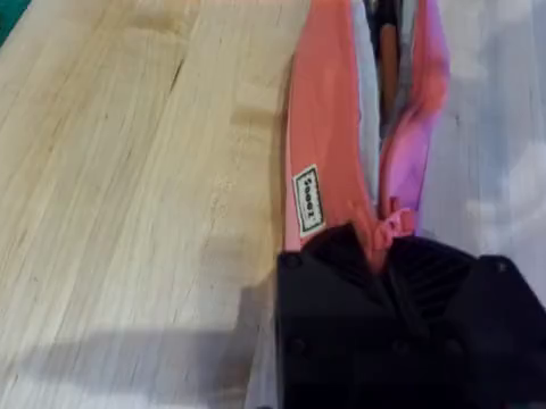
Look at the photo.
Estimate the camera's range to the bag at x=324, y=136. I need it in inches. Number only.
8.1
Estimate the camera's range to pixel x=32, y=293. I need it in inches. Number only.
8.9
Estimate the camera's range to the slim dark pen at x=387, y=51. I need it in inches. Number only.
9.2
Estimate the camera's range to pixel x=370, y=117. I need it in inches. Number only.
7.5
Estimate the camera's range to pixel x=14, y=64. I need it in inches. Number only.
10.9
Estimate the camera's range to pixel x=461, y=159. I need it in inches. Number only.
12.0
